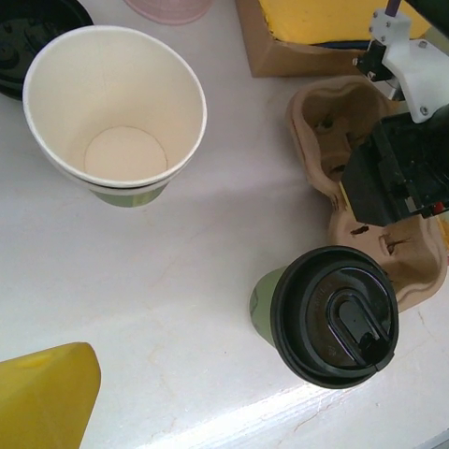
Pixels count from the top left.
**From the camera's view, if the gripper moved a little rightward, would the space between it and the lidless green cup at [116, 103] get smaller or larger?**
larger

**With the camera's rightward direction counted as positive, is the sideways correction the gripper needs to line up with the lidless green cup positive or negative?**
negative

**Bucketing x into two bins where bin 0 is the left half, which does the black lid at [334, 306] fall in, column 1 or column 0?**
column 1

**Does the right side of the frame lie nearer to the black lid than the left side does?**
yes

